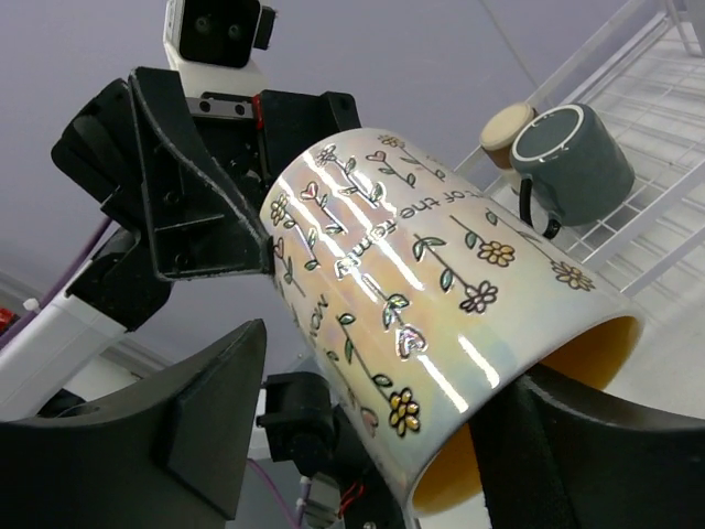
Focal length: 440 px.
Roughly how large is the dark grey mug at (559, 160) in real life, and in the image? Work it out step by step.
True size ≈ 11.7 cm
Opposite edges: (538, 117), (591, 222)
Apparent size = √((591 - 538)² + (222 - 117)²) = 118 px
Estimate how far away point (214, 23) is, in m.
0.24
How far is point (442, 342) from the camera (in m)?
0.11
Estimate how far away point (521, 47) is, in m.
0.59
